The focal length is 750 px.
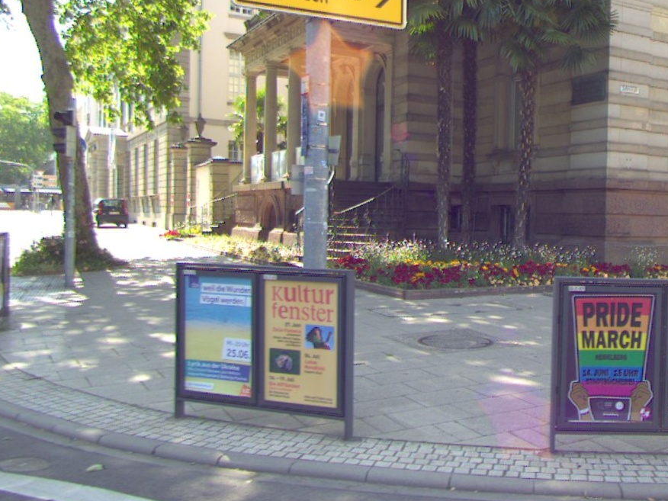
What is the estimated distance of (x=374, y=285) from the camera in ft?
41.8

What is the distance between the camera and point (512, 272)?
13.1m

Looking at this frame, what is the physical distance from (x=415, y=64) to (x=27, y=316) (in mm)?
12716

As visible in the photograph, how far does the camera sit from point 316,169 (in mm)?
7699

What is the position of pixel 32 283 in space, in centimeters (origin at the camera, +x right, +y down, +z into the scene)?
(-505, 52, 1380)

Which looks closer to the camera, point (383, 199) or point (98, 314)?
point (98, 314)

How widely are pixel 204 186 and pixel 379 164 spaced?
12770 mm

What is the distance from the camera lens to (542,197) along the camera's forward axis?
56.4 ft

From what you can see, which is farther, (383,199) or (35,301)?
(383,199)

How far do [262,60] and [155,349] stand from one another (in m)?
17.0

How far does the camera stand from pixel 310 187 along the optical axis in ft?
25.3

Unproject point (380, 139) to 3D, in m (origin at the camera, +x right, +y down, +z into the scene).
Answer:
(1.32, -2.92, 20.66)

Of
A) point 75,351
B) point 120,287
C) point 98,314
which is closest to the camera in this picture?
point 75,351

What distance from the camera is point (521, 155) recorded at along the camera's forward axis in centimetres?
1575

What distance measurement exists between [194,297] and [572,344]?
2733 mm

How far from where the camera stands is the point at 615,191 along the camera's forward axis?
609 inches

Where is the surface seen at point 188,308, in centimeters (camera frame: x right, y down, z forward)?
(-103, 40, 574)

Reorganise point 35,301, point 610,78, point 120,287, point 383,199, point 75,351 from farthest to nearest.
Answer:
point 383,199 → point 610,78 → point 120,287 → point 35,301 → point 75,351

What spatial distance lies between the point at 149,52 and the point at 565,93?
11658 millimetres

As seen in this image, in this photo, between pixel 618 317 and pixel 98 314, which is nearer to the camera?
pixel 618 317

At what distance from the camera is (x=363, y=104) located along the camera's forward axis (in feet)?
73.2

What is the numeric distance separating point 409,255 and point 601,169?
15.8 feet

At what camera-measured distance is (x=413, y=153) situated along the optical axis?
19926mm
